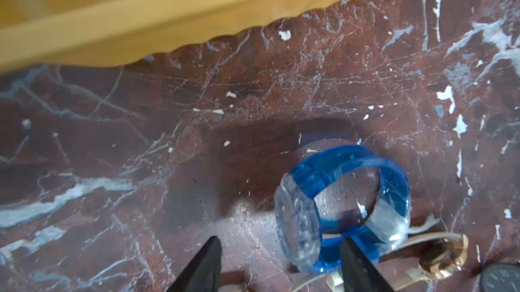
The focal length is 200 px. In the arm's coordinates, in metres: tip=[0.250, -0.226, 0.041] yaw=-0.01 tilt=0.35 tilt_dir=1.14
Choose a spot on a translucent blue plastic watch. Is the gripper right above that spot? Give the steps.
Translucent blue plastic watch: at (312, 253)
Where the gripper would land: (280, 239)
Offset right in the picture ≈ 0.014 m
Offset up in the picture ≈ -0.002 m
Picture right, in the arm's axes = (cos(yaw), sin(yaw)) = (cos(-0.01), sin(-0.01)) = (1.000, -0.010)
Picture up, in the arm's axes = (-sin(yaw), cos(yaw)) = (0.010, 1.000)
Move = offset right × picture right + offset up × picture up = 0.014 × (1.000, -0.010) + (-0.002) × (0.010, 1.000) = (0.014, -0.002) m
Goal = tip + move = (0.250, -0.226) + (0.014, -0.002) = (0.264, -0.228) m
Length of the move = √(0.014² + (-0.002)²) = 0.014 m
Lined up (within 0.02 m)? 0.014 < 0.02, so yes
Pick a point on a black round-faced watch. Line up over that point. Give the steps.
Black round-faced watch: at (515, 291)
Where the gripper would land: (280, 239)
Offset right in the picture ≈ 0.169 m
Offset up in the picture ≈ -0.060 m
Picture right, in the arm's axes = (cos(yaw), sin(yaw)) = (cos(-0.01), sin(-0.01)) = (1.000, -0.010)
Picture up, in the arm's axes = (-sin(yaw), cos(yaw)) = (0.010, 1.000)
Move = offset right × picture right + offset up × picture up = 0.169 × (1.000, -0.010) + (-0.060) × (0.010, 1.000) = (0.168, -0.062) m
Goal = tip + move = (0.250, -0.226) + (0.168, -0.062) = (0.418, -0.288) m
Length of the move = √(0.168² + (-0.062)²) = 0.179 m
Lined up to begin with (within 0.02 m)? 0.179 ≥ 0.02, so no
